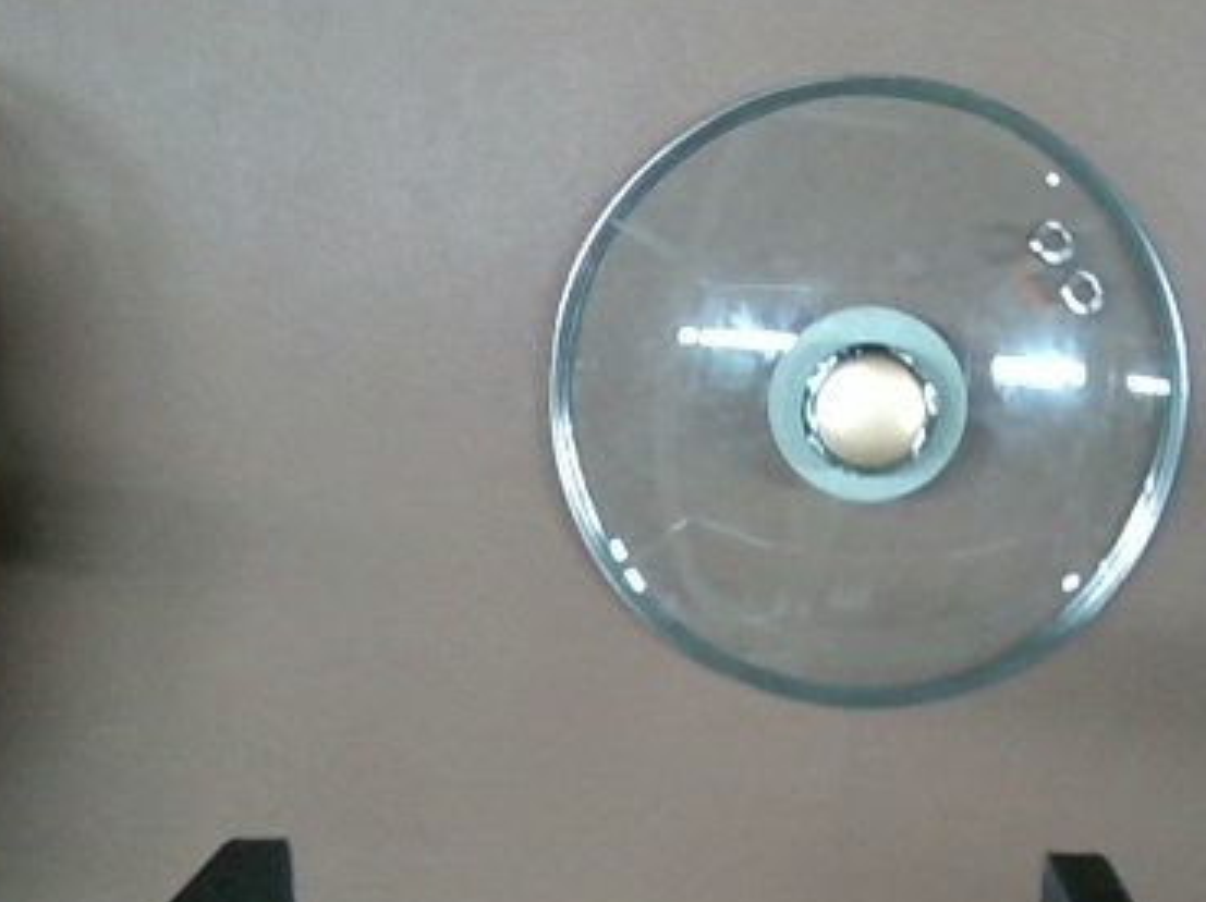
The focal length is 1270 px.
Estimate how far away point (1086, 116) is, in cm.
47.1
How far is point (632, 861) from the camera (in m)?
0.519
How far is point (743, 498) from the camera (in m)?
0.497
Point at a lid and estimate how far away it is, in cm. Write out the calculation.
Pixel: (874, 364)
Opposite edges: (550, 392), (1188, 392)
Span in pixels = 1188 - 550 = 638 px
Actual span ≈ 24.4 cm
Depth = focal length · actual span / span in pixels = 1270 · 24.4 / 638 = 48.6 cm
